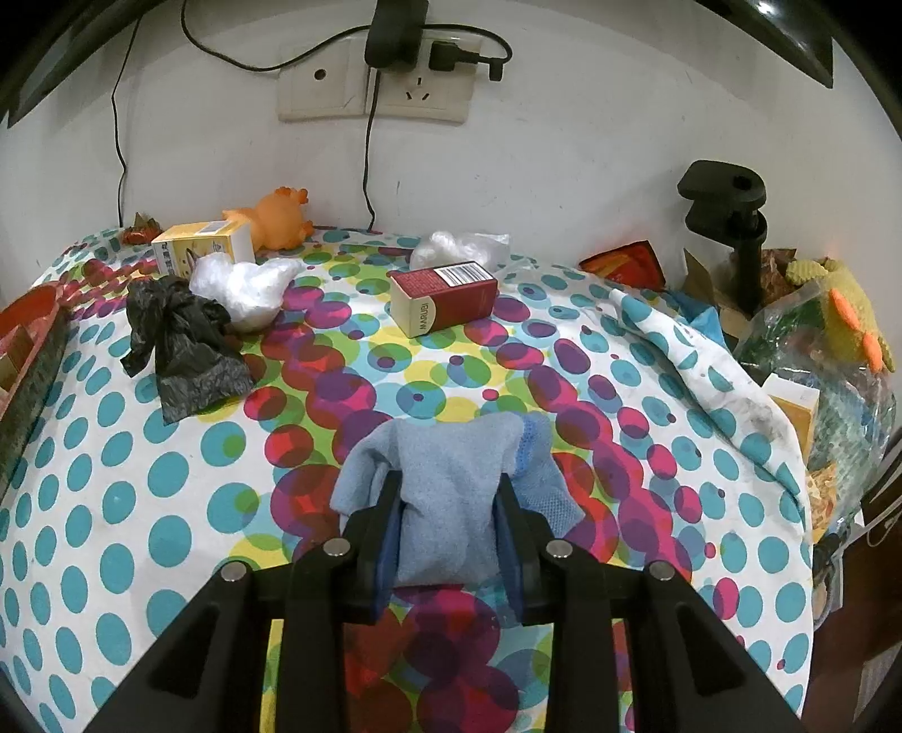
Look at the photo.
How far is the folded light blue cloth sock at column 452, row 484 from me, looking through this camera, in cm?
10 cm
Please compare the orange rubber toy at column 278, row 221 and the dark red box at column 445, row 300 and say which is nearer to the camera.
The dark red box
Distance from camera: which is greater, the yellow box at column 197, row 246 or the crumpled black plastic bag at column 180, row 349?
The yellow box
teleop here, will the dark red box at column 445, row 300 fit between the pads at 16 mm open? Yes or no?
No
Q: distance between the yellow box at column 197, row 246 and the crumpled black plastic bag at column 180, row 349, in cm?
9 cm
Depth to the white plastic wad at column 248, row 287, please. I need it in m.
0.17 m
